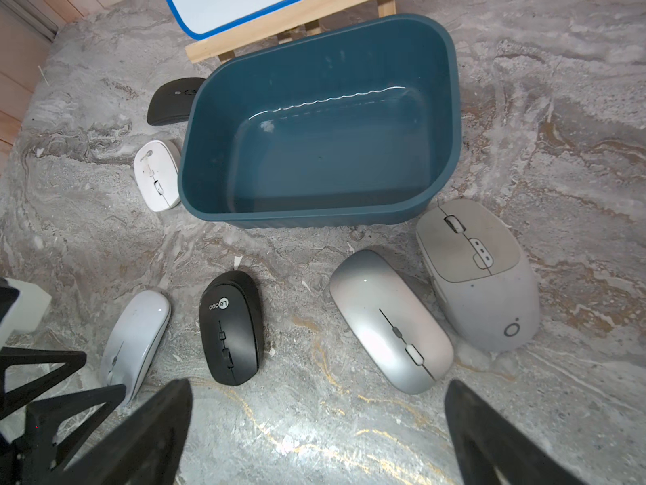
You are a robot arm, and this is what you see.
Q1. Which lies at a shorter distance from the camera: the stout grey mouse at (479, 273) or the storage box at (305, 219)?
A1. the stout grey mouse

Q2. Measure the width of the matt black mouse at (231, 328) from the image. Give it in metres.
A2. 0.059 metres

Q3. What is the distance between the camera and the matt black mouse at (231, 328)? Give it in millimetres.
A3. 249 millimetres

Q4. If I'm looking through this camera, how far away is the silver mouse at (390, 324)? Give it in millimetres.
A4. 212 millimetres

